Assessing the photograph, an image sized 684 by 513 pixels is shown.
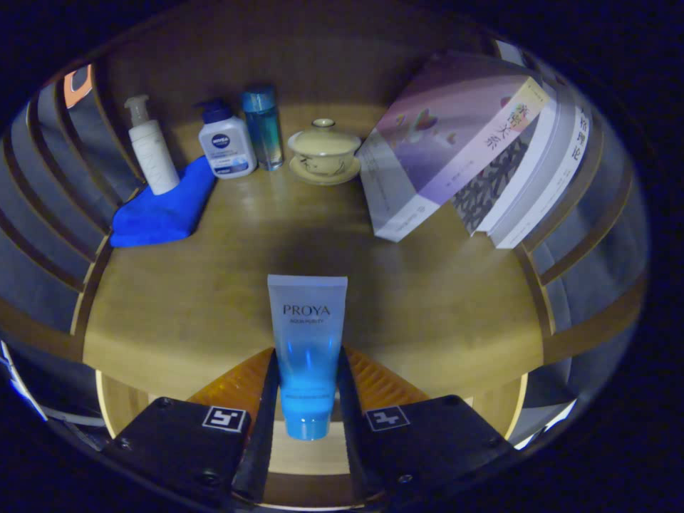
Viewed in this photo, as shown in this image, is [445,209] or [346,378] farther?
[445,209]

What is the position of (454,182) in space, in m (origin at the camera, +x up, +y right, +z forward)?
(0.064, 0.089, 0.153)

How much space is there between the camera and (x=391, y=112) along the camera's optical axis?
213 mm

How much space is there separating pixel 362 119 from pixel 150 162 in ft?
0.94

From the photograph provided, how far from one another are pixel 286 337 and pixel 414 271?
5.41 inches

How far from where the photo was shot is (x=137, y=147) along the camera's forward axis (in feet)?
0.54

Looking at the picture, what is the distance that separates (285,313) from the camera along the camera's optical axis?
0.11 metres

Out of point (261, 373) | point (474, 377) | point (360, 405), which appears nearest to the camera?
point (360, 405)

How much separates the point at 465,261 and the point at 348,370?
0.17 metres

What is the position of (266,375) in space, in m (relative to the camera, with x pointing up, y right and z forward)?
(-0.070, -0.036, 0.097)

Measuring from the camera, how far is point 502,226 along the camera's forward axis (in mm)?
208

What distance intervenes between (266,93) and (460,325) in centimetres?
32.7

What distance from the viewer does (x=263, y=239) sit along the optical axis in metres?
0.22

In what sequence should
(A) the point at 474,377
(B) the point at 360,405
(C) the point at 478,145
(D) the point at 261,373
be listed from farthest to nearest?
(A) the point at 474,377 > (C) the point at 478,145 > (D) the point at 261,373 > (B) the point at 360,405

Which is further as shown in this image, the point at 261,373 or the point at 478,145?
the point at 478,145

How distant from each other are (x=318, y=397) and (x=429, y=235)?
0.20 m

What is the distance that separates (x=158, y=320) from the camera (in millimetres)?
155

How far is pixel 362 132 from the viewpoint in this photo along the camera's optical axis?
262mm

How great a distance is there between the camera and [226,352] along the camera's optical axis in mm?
151

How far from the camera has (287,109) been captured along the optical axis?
22.0cm

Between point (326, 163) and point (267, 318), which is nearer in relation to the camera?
point (267, 318)

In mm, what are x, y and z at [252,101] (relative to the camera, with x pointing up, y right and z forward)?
(194, -88, 177)

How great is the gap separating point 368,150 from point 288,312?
23.8cm
